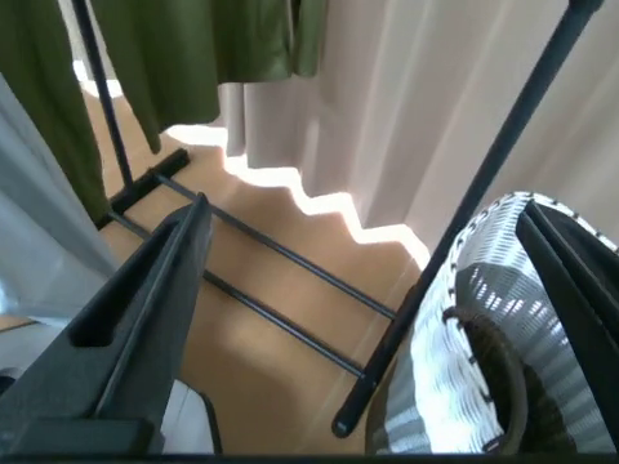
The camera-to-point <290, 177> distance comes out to 42 inches.
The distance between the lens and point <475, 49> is 26 inches.
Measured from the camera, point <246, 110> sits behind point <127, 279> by 34 inches.
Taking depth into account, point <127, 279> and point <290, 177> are 38 inches apart.
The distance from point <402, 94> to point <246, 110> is 15 inches.
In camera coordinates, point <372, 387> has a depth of 30 inches.
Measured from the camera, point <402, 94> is 30 inches away.
